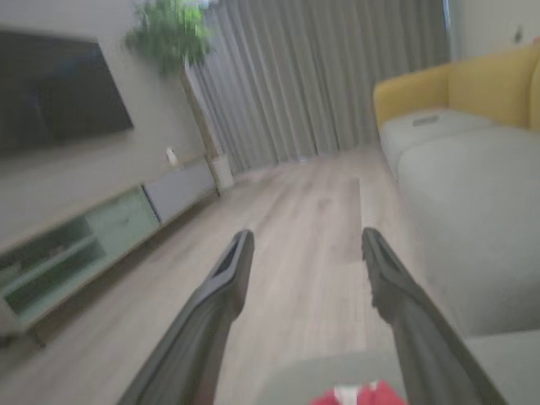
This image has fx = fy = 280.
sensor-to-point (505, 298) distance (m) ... 0.43
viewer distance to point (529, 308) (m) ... 0.40
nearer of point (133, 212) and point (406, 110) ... point (133, 212)
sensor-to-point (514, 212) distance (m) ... 0.54
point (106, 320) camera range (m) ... 1.43
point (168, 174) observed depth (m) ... 2.37
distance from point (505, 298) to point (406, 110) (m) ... 2.42
